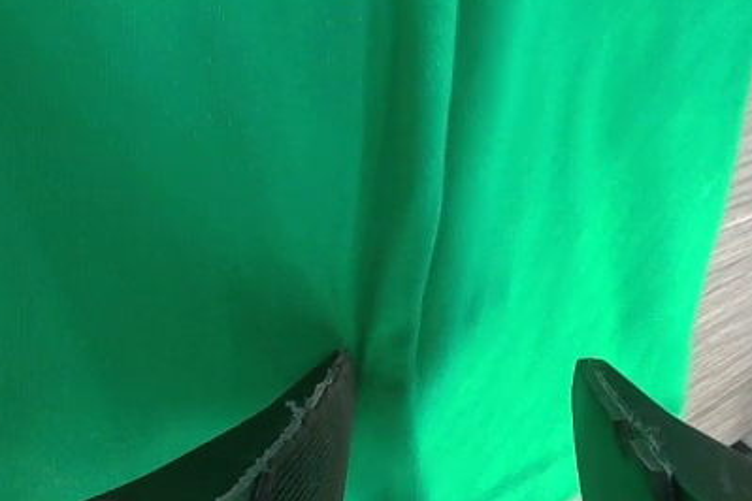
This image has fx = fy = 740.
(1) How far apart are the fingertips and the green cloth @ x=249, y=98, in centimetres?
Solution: 6.7 centimetres.
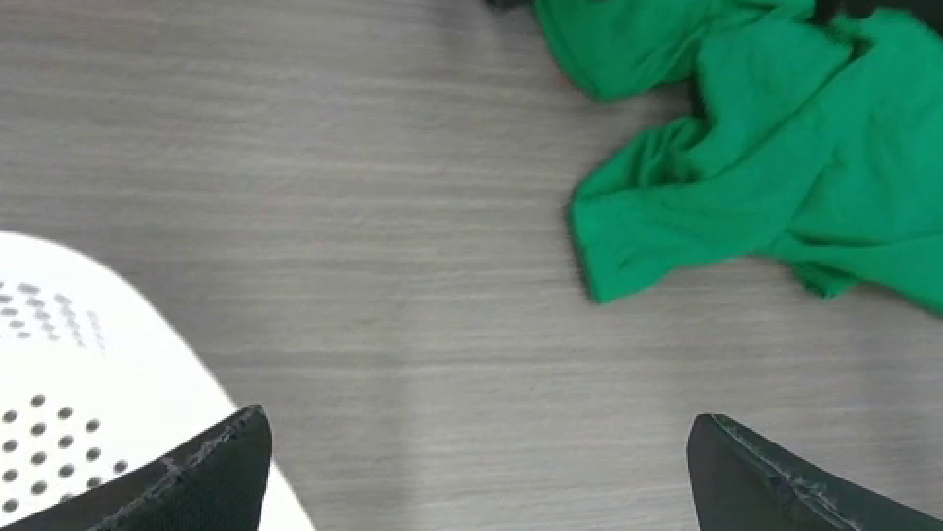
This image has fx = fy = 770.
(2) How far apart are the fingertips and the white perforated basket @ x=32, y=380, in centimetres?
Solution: 26.0 centimetres.
